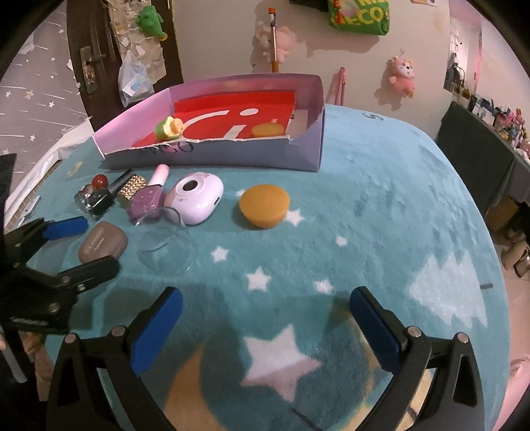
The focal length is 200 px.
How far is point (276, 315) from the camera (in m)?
0.112
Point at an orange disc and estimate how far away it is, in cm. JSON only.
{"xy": [264, 206], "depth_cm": 14.6}
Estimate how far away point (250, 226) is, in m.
0.156
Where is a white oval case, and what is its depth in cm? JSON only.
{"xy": [195, 197], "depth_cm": 14.9}
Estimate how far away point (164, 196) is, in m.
0.172
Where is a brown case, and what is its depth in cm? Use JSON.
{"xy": [102, 245], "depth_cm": 13.0}
